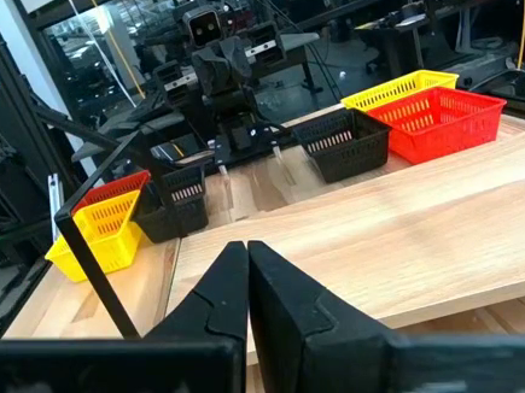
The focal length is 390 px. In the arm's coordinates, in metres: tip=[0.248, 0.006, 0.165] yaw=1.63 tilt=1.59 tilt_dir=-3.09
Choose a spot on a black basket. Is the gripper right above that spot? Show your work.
Black basket: at (344, 147)
Spot straight below the gripper: below the image
Offset right in the image ~ 0.128 m
Offset up in the image ~ 0.398 m
Image right, in the arm's axes = (cos(yaw), sin(yaw)) = (cos(1.63), sin(1.63)) = (-0.059, 0.998)
Image up, in the arm's axes = (-sin(yaw), cos(yaw)) = (-0.998, -0.059)
Move = offset right * image right + offset up * image up = 0.128 * (-0.059, 0.998) + 0.398 * (-0.998, -0.059) = (-0.405, 0.104) m
New position = tip + move = (0.248, 0.006) + (-0.405, 0.104) = (-0.157, 0.110) m
Distance to move = sqrt((-0.405)**2 + 0.104**2) = 0.418 m
Lined up (within 0.02 m)? 0.418 >= 0.02, so no
